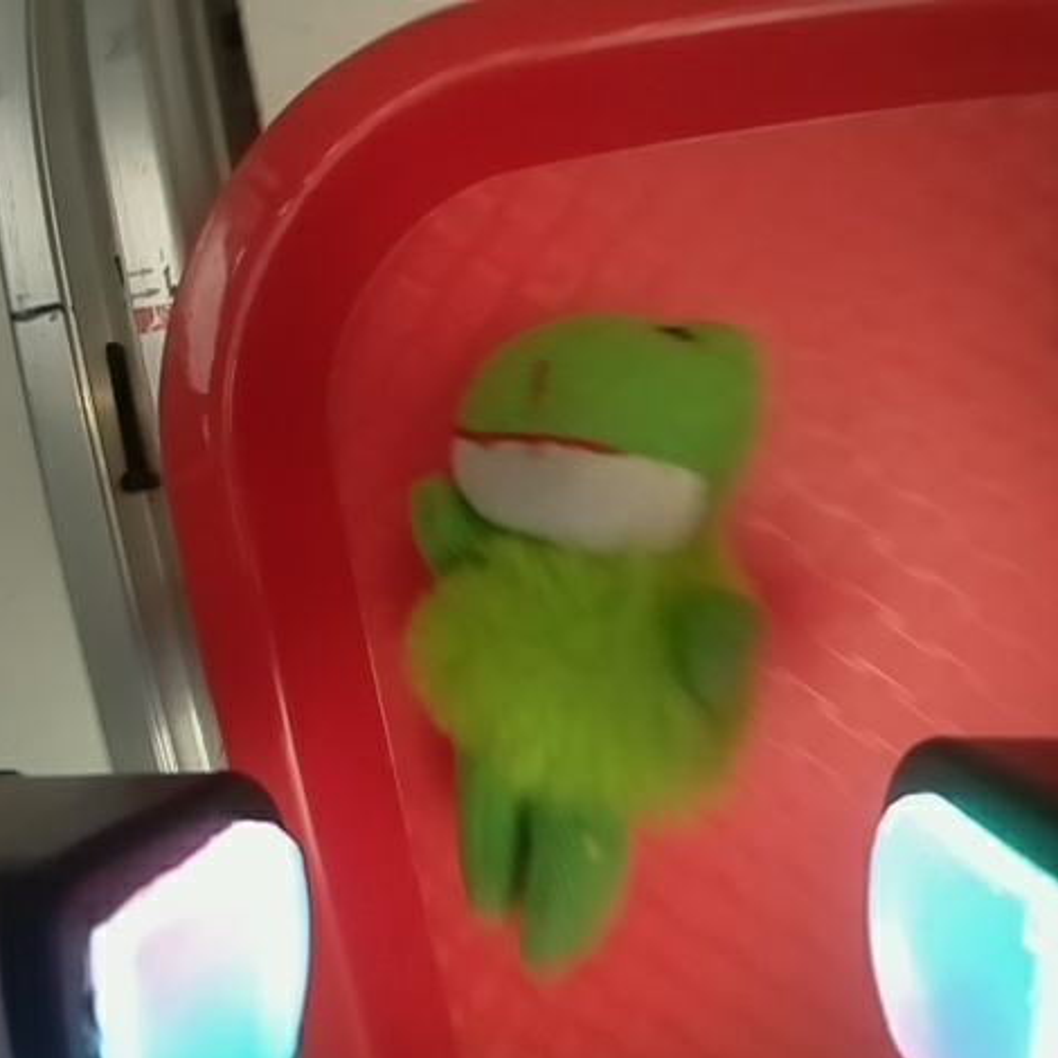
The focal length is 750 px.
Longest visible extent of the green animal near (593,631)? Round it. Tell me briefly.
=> 8 centimetres.
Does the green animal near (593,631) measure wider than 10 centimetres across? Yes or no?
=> no
